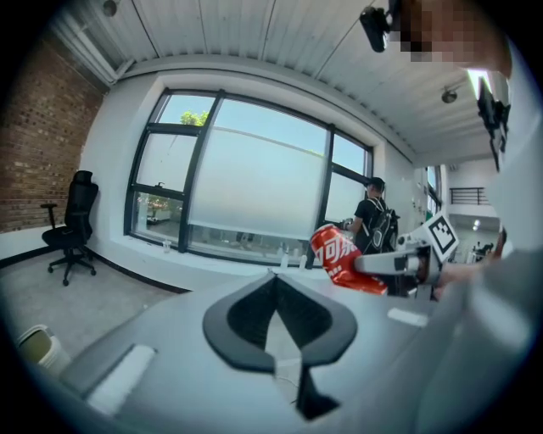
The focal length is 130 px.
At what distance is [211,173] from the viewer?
1345 millimetres

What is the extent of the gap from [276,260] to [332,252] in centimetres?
143.9

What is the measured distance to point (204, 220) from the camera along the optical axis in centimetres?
134.8

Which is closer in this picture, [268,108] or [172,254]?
[172,254]

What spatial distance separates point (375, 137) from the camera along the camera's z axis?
1478 mm

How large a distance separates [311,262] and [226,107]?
7.590 ft

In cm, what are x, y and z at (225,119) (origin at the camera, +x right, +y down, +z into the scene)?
(-59.8, -115.1, 135.3)

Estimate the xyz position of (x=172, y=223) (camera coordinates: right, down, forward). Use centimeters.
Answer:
(-116.6, 14.0, 126.5)

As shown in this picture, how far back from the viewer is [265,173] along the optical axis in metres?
1.470

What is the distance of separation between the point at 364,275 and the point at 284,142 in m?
1.669

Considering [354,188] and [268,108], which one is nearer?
[268,108]

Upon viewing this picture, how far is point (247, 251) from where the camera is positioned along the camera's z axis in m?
1.469

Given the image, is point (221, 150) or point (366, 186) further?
point (366, 186)

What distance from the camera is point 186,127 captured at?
1.191 meters

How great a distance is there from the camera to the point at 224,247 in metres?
1.416

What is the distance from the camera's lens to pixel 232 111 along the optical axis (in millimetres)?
1366

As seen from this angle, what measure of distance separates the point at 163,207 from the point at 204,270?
2.952ft
